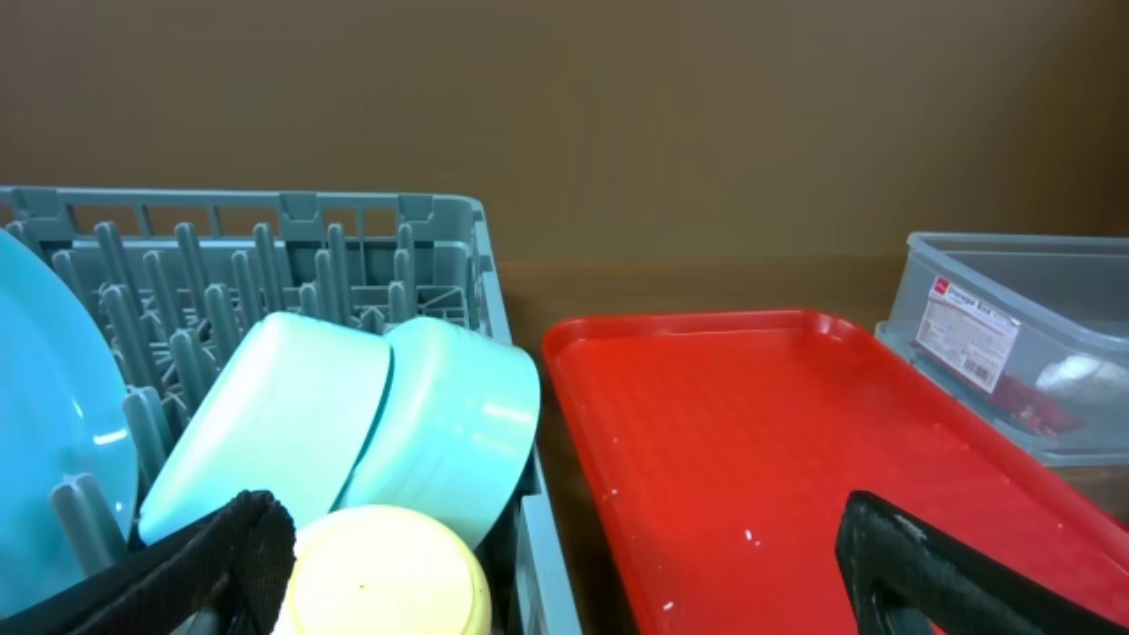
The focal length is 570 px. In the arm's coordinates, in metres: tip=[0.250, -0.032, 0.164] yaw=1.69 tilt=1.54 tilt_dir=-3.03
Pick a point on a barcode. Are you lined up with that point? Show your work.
Barcode: at (974, 367)
Spot straight below the gripper: below the picture
Offset right in the picture ≈ 0.316 m
Offset up in the picture ≈ 0.285 m
Picture right, in the arm's axes = (cos(yaw), sin(yaw)) = (cos(1.69), sin(1.69)) = (-0.119, 0.993)
Picture up, in the arm's axes = (-sin(yaw), cos(yaw)) = (-0.993, -0.119)
Move = offset right · picture right + offset up · picture up = 0.316 · (-0.119, 0.993) + 0.285 · (-0.993, -0.119) = (-0.321, 0.280) m
New position = tip + move = (0.250, -0.032) + (-0.321, 0.280) = (-0.071, 0.248) m
Length of the move = √((-0.321)² + 0.280²) = 0.426 m
Lined up (within 0.02 m)? 0.426 ≥ 0.02, so no
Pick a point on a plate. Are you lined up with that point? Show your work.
Plate: at (64, 433)
Spot straight below the gripper: below the picture
Offset right in the picture ≈ -0.203 m
Offset up in the picture ≈ 0.119 m
Picture right, in the arm's axes = (cos(yaw), sin(yaw)) = (cos(1.69), sin(1.69)) = (-0.119, 0.993)
Picture up, in the arm's axes = (-sin(yaw), cos(yaw)) = (-0.993, -0.119)
Move = offset right · picture right + offset up · picture up = -0.203 · (-0.119, 0.993) + 0.119 · (-0.993, -0.119) = (-0.094, -0.216) m
New position = tip + move = (0.250, -0.032) + (-0.094, -0.216) = (0.156, -0.248) m
Length of the move = √((-0.094)² + (-0.216)²) = 0.236 m
Lined up (within 0.02 m)? 0.236 ≥ 0.02, so no
